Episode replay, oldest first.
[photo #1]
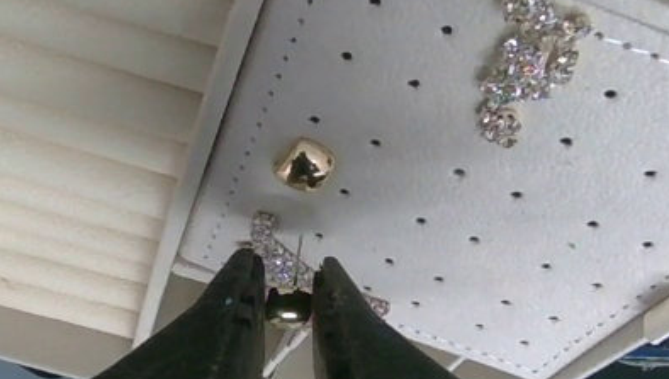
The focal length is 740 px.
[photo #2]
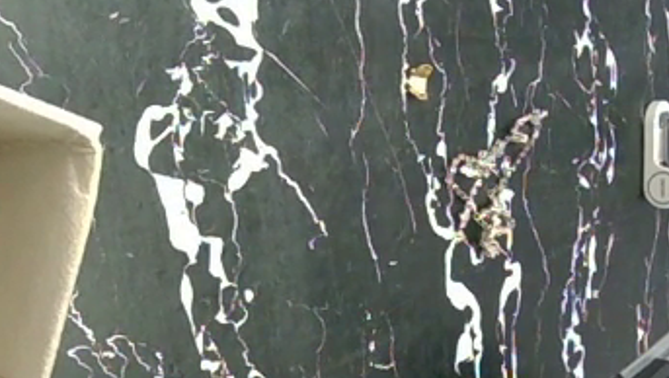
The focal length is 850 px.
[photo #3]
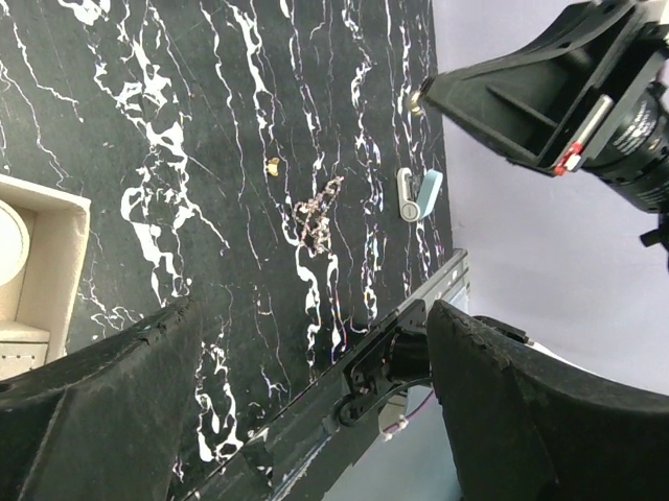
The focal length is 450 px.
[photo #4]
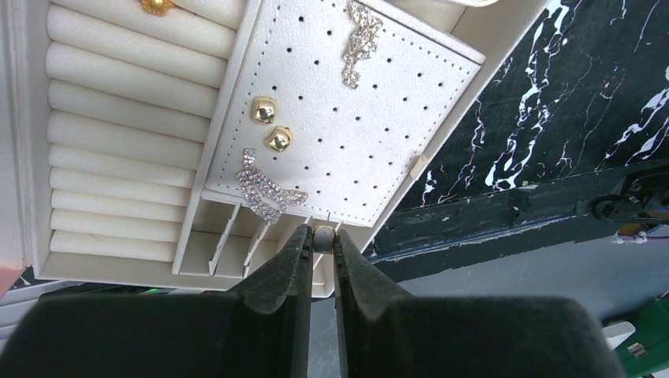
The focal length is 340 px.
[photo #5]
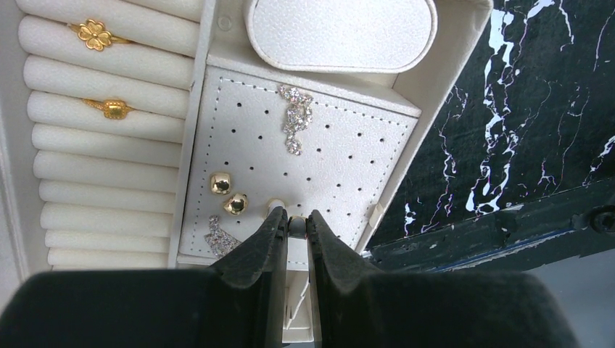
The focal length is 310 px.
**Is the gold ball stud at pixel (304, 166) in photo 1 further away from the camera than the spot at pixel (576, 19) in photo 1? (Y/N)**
Y

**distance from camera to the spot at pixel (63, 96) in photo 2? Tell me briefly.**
24.9 cm from the camera.

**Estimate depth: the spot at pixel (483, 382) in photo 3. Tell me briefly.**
About 10.0 cm.

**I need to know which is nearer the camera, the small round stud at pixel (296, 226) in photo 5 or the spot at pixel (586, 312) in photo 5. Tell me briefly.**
That would be the small round stud at pixel (296, 226) in photo 5.

